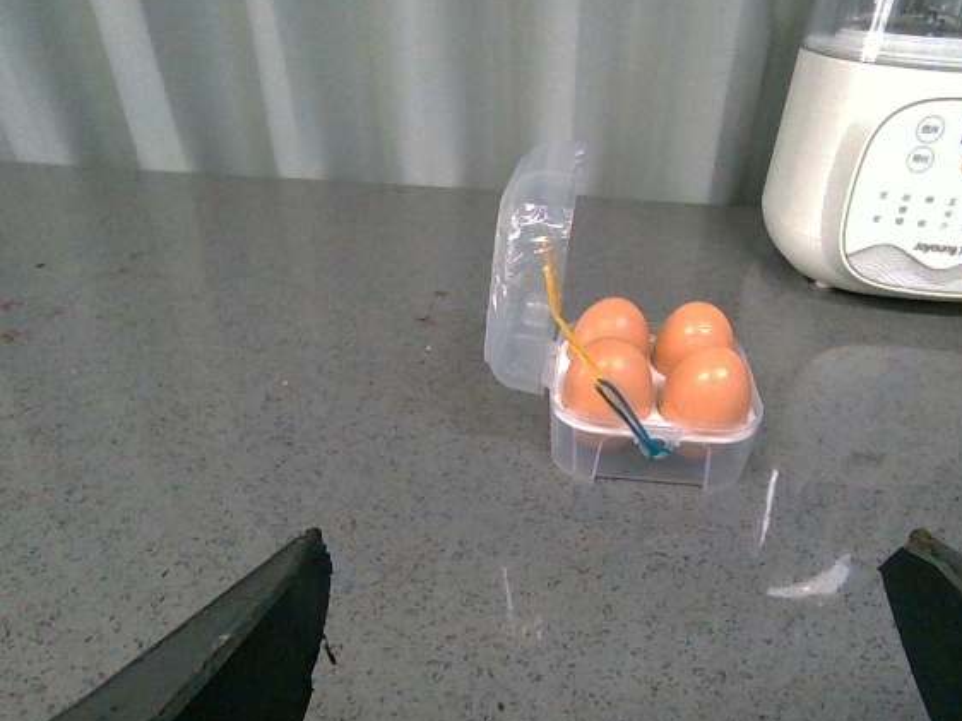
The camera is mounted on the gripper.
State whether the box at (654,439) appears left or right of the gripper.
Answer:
right
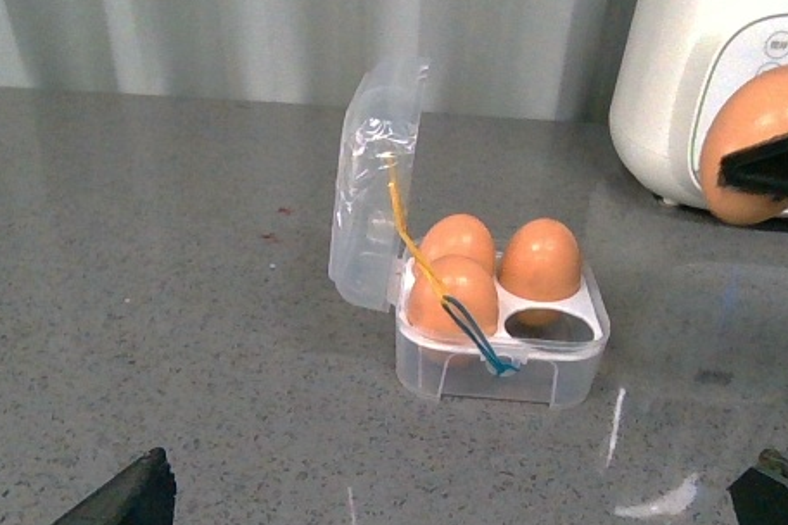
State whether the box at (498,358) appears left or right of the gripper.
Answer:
right
